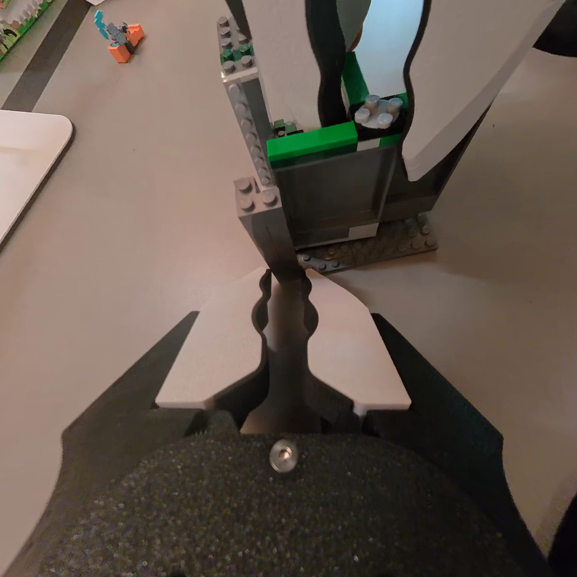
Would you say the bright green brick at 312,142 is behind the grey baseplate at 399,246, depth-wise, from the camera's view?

No

